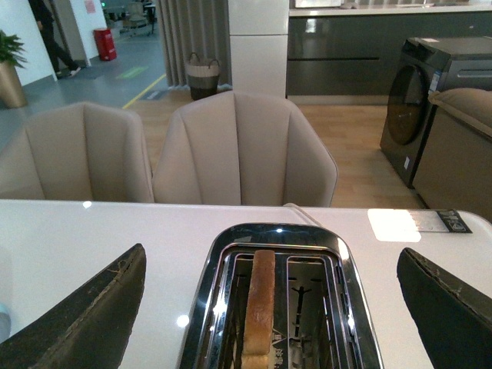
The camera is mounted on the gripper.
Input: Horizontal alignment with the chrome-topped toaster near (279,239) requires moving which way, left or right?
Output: right
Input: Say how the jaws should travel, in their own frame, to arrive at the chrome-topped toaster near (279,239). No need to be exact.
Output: 3 cm right; 14 cm down; 18 cm forward
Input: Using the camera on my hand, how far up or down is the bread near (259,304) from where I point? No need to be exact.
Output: 10 cm down
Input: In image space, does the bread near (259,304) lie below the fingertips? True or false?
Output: true
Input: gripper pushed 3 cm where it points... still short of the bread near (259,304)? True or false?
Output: true
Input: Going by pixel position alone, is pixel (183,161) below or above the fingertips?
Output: above
